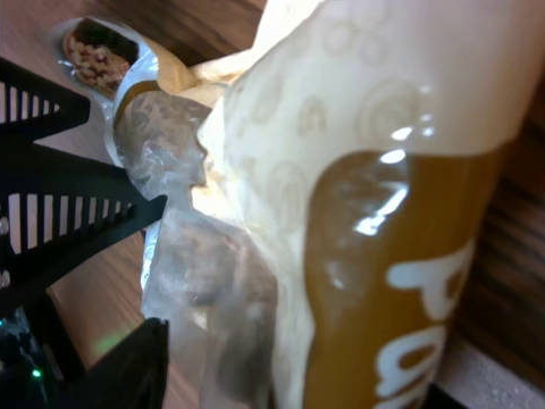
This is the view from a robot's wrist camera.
**Question:** Find the depth of the spot at (43,73).
**Answer:** ~28.2 centimetres.

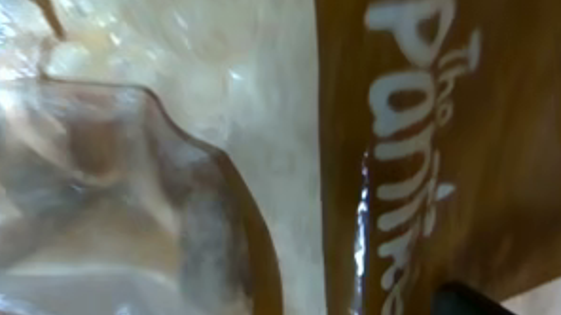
**Question:** Find the depth of the spot at (97,105).
**Answer:** ~12.1 centimetres.

